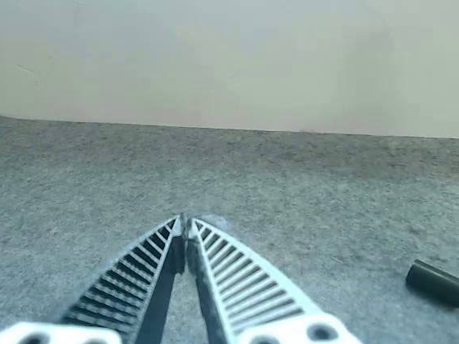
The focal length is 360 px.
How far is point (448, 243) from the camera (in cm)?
29.1
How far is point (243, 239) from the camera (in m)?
0.304
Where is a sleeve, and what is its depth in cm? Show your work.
Pixel: (432, 283)
Edge pixels: (429, 297), (441, 270)
Apparent size = sqrt((441 - 429)^2 + (297 - 270)^2) = 30 px
Real size ≈ 2.1 cm
Depth = focal length * real size / apparent size = 360 * 2.1 / 30 = 25.2 cm
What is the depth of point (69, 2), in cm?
43.3
